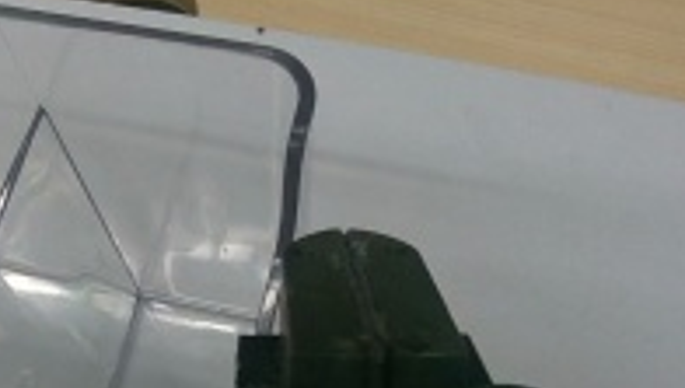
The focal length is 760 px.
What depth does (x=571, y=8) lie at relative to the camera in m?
0.269

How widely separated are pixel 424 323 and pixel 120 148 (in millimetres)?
145

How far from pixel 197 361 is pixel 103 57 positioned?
0.098 meters

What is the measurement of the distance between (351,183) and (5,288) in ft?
0.309

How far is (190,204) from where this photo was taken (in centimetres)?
20.1

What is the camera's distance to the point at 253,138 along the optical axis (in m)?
0.211

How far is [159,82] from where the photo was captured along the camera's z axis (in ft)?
0.718

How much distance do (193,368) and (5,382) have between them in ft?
0.151

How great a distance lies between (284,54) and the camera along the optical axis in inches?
8.85

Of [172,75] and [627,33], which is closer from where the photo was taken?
[172,75]

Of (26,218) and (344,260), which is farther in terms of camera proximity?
(26,218)

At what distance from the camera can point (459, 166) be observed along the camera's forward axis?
20.9 centimetres

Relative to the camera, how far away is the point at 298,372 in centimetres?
7.9

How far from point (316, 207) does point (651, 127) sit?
0.314 ft

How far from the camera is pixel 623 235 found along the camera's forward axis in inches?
7.97

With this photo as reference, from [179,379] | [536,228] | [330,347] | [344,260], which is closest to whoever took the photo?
[330,347]

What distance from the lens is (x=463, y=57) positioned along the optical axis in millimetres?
258

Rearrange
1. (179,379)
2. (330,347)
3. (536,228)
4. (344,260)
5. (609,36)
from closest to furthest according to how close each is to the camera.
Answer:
(330,347) → (344,260) → (179,379) → (536,228) → (609,36)

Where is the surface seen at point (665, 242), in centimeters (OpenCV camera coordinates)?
(8.2, 1.3, 20.2)

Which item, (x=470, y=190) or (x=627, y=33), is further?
(x=627, y=33)

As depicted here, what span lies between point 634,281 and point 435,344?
0.434 feet

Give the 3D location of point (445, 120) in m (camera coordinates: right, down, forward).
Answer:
(0.028, -0.020, 0.216)

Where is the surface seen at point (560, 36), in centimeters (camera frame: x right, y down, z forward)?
(7.1, -5.1, 26.3)
